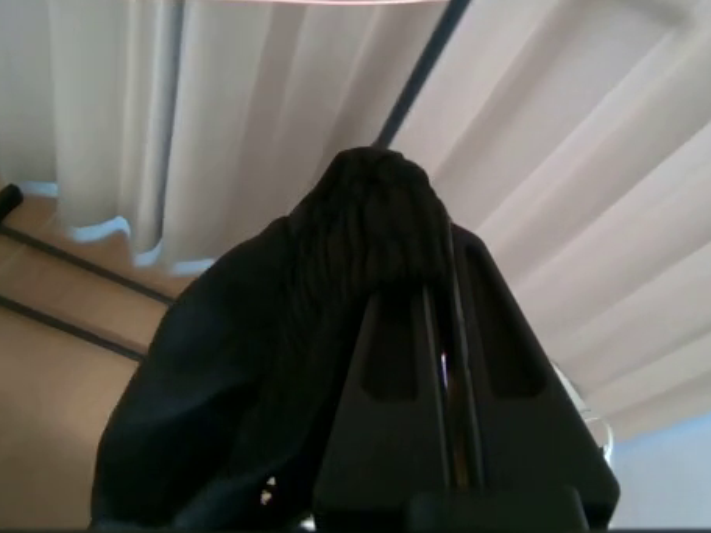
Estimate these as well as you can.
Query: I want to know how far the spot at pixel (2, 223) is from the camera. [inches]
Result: ~52.1 inches
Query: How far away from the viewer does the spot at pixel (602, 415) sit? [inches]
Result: ~54.1 inches
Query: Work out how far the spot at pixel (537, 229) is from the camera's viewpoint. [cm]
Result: ~97.0 centimeters
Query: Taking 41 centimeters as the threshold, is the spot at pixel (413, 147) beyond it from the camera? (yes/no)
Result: yes
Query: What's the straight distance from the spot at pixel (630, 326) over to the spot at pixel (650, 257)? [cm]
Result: ~23.2 centimeters
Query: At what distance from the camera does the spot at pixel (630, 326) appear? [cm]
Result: ~108.4 centimeters
